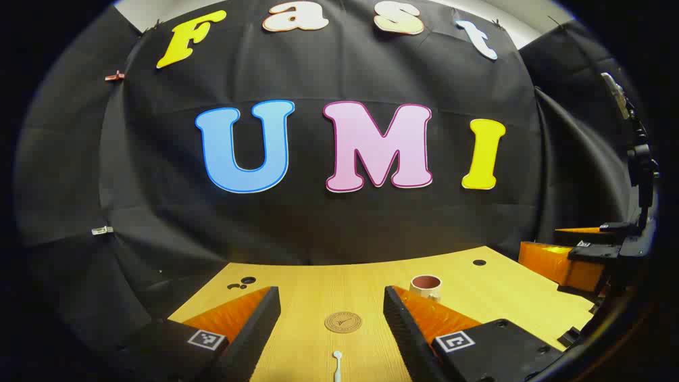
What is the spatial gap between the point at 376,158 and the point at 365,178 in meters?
0.083

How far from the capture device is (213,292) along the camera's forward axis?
50.1 centimetres

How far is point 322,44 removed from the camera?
1.915ft

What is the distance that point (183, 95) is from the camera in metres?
0.559

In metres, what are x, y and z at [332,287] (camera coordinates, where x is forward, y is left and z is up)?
(0.591, 0.019, -0.327)

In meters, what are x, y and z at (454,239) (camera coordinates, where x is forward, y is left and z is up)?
(0.746, -0.452, -0.211)

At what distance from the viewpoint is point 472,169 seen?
0.694 m

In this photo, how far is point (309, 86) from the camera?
61.0 centimetres

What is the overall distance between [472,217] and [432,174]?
0.276 m

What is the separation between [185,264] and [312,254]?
0.494m

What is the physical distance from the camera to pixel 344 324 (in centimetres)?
41.5

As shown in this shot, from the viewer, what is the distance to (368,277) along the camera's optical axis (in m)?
0.648

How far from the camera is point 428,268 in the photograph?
672mm

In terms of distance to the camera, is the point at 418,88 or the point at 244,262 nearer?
the point at 418,88

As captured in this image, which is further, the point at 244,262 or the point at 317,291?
the point at 244,262

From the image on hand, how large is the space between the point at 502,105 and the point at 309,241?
0.982m

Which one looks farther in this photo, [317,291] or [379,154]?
[379,154]

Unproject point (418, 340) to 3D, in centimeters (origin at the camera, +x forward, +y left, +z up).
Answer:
(7.4, -3.8, -8.0)

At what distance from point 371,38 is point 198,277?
119.1 cm

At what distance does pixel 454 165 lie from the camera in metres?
0.692

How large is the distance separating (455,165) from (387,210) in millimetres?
311
